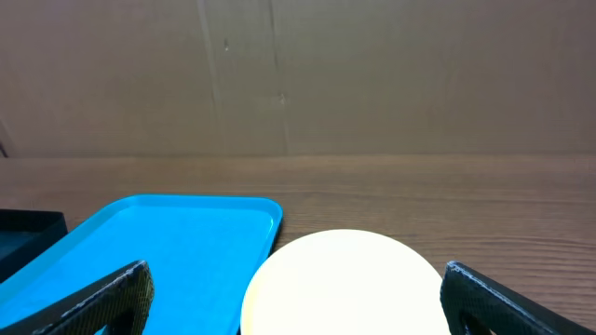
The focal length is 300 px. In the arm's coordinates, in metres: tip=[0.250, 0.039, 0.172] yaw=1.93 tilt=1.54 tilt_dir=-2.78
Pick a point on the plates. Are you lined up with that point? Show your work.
Plates: pixel (340, 278)
Going straight down, the gripper lands: below the picture
Gap right in the picture ≈ 0.030 m
Gap up in the picture ≈ 0.163 m
Picture right, in the arm's axes = (cos(yaw), sin(yaw)) = (cos(1.93), sin(1.93)) = (-0.352, 0.936)
Picture up, in the arm's axes = (-sin(yaw), cos(yaw)) = (-0.936, -0.352)
Move = gap right × picture right + gap up × picture up = 0.030 × (-0.352, 0.936) + 0.163 × (-0.936, -0.352) = (-0.163, -0.029) m
New position = tip + move = (0.250, 0.039) + (-0.163, -0.029) = (0.087, 0.010) m
Length of the move = √((-0.163)² + (-0.029)²) = 0.166 m
Lined up (within 0.02 m)? 0.166 ≥ 0.02, so no
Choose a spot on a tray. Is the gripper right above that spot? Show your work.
Tray: pixel (168, 243)
Going straight down, the gripper lands: below the picture
Gap right in the picture ≈ -0.194 m
Gap up in the picture ≈ 0.253 m
Picture right, in the arm's axes = (cos(yaw), sin(yaw)) = (cos(1.93), sin(1.93)) = (-0.352, 0.936)
Picture up, in the arm's axes = (-sin(yaw), cos(yaw)) = (-0.936, -0.352)
Move = gap right × picture right + gap up × picture up = -0.194 × (-0.352, 0.936) + 0.253 × (-0.936, -0.352) = (-0.169, -0.271) m
New position = tip + move = (0.250, 0.039) + (-0.169, -0.271) = (0.081, -0.232) m
Length of the move = √((-0.169)² + (-0.271)²) = 0.319 m
Lined up (within 0.02 m)? 0.319 ≥ 0.02, so no
